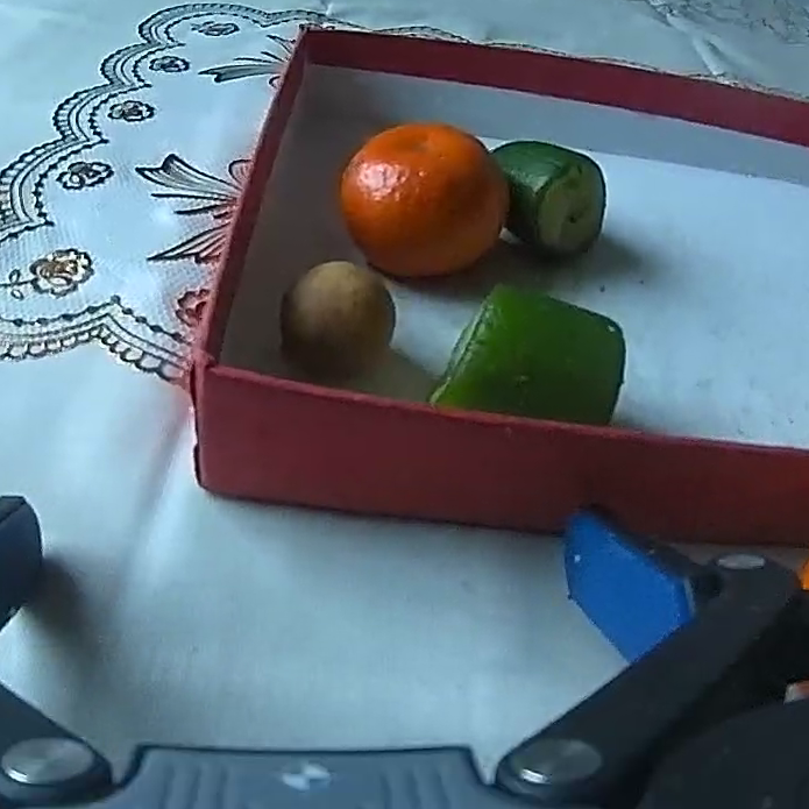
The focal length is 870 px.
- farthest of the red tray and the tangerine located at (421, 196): the red tray
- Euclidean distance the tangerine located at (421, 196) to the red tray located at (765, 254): 5 inches
